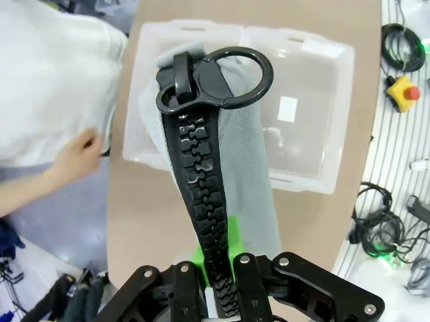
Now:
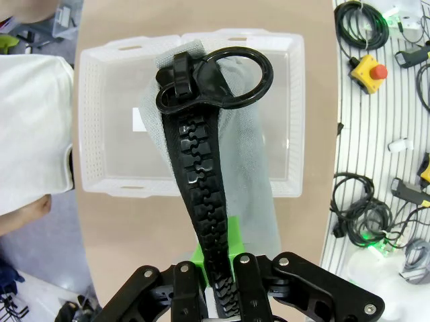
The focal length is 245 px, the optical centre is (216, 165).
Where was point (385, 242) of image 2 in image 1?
[394, 255]
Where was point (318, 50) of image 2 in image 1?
[363, 64]
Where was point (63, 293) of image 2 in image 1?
[63, 265]
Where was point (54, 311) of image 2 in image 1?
[49, 282]
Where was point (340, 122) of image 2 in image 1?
[371, 134]
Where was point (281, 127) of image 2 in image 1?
[322, 128]
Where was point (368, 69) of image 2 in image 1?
[403, 89]
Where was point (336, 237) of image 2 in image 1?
[351, 242]
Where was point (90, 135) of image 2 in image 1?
[138, 106]
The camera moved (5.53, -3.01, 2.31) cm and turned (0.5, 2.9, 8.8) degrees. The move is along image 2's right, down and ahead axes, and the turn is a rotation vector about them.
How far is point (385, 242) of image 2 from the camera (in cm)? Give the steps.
In image 1: (394, 255)
Lens distortion: too large to triangulate
Depth ~ 55.6 cm
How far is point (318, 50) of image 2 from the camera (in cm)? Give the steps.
In image 1: (363, 64)
Lens distortion: too large to triangulate
Depth ~ 43.0 cm
